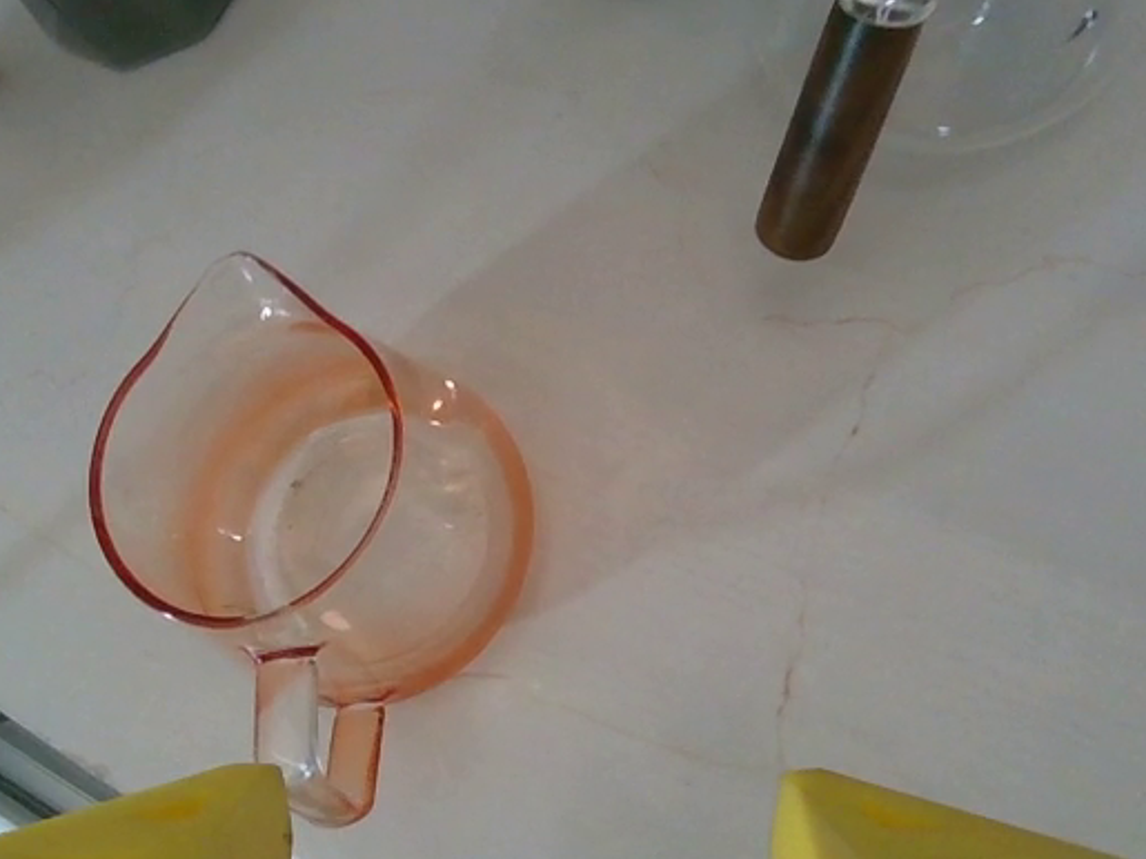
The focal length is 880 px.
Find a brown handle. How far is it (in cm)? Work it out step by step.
Location: (862, 58)
Endpoints: (781, 256), (874, 25)
Size in the image = √((874 − 781)² + (256 − 25)²) = 249 px
Physical size ≈ 5.8 cm
Depth = focal length × physical size / size in the image = 880 × 5.8 / 249 = 20.5 cm
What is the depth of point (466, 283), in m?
0.29
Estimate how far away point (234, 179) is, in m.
0.32
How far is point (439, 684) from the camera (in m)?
0.26
